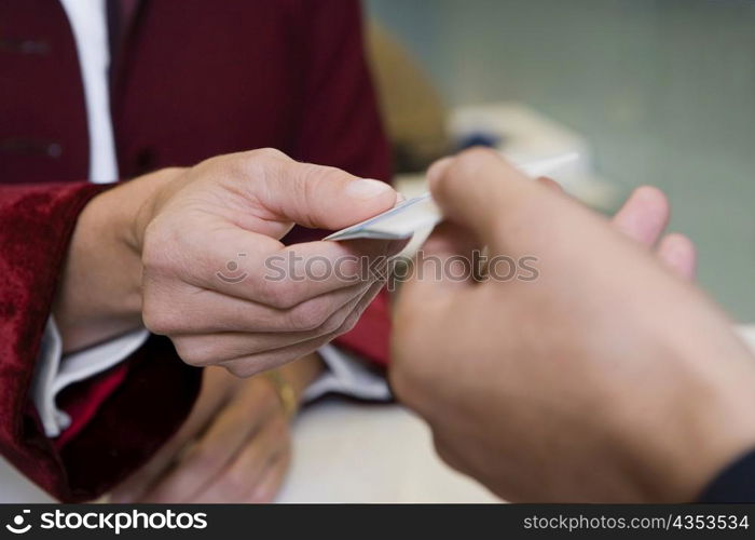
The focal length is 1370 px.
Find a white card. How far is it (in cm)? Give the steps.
Pixel: (424, 211)
Endpoints: (325, 239), (577, 154)
Apparent size = √((577 - 325)² + (239 - 154)²) = 266 px
Physical size ≈ 8.2 cm
Distance from the camera = focal length × physical size / apparent size = 1370 × 8.2 / 266 = 42.2 cm
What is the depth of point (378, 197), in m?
0.460
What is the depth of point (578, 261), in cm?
37.2
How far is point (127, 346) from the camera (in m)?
0.579
